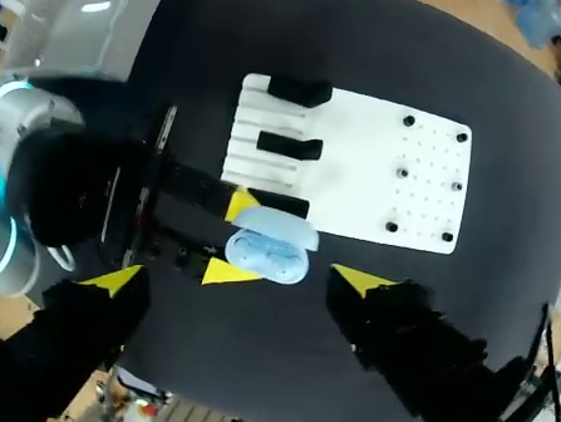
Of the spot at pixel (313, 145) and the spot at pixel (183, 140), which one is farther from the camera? spot at pixel (183, 140)
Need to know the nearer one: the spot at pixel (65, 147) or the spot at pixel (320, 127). spot at pixel (65, 147)
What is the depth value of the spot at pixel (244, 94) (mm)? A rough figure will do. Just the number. 280
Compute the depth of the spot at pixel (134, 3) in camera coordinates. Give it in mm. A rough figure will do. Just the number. 227
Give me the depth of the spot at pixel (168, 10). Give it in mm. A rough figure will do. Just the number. 283
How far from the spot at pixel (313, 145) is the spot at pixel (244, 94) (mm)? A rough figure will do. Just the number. 104
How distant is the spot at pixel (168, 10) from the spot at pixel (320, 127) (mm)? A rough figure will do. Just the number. 287
